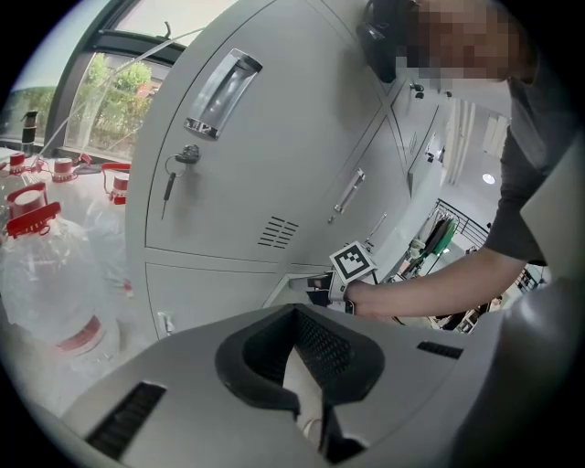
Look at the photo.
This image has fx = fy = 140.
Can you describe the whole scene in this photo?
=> A wide, tilted view shows a bank of pale grey metal cabinets with handles and locks, with large clear plastic bottles beside a window on the left. On the right, a person in a dark top reaches towards the cabinets, with a black and white square marker near their hand. Farther back is a bright room with clothes hanging on a rack.
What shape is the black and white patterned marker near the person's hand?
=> It is square.
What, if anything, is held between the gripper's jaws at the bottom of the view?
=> Nothing clearly visible
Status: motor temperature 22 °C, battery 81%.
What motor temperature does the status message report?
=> 22 °C
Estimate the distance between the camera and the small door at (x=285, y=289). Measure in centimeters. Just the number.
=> 37.1
